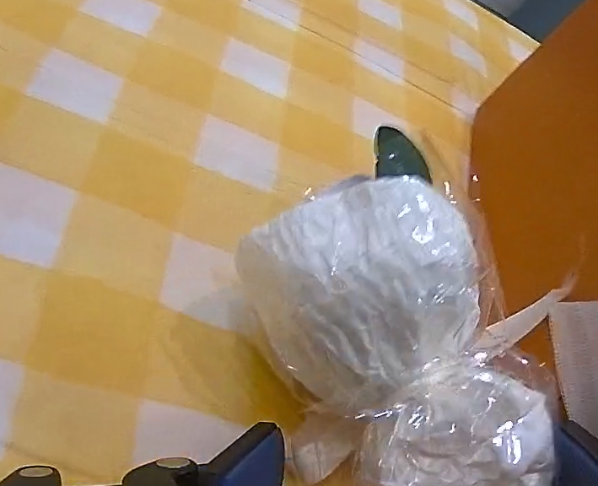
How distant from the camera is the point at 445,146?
29.2cm

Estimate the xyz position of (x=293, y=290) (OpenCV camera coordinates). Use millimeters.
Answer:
(-1, 10, 140)

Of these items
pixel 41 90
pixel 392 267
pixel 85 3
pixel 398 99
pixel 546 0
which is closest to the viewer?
pixel 392 267

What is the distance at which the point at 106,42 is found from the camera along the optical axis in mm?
220

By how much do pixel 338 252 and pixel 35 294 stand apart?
82mm

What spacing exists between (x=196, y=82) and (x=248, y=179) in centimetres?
4.7

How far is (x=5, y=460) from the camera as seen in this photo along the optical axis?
13.0 cm

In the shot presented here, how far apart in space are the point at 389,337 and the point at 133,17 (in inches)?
6.77

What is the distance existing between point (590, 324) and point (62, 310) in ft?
0.472

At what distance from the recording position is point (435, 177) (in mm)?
274

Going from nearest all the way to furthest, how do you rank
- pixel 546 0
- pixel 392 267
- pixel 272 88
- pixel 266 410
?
1. pixel 392 267
2. pixel 266 410
3. pixel 272 88
4. pixel 546 0

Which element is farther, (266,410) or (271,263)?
(266,410)

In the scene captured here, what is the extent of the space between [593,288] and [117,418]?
0.474 feet

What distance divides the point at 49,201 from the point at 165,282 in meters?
0.042

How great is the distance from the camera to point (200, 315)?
0.585 feet

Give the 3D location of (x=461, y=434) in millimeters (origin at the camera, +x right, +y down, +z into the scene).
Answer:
(32, 39, 120)

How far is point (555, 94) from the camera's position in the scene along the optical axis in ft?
0.831

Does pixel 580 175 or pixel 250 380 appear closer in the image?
pixel 250 380

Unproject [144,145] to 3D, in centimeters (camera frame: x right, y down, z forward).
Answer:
(-5.2, -3.2, 20.3)

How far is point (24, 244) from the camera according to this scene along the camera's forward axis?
16.3 centimetres

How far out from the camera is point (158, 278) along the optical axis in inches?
7.03

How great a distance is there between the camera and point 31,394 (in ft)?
0.467

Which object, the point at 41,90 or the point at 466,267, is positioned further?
the point at 41,90
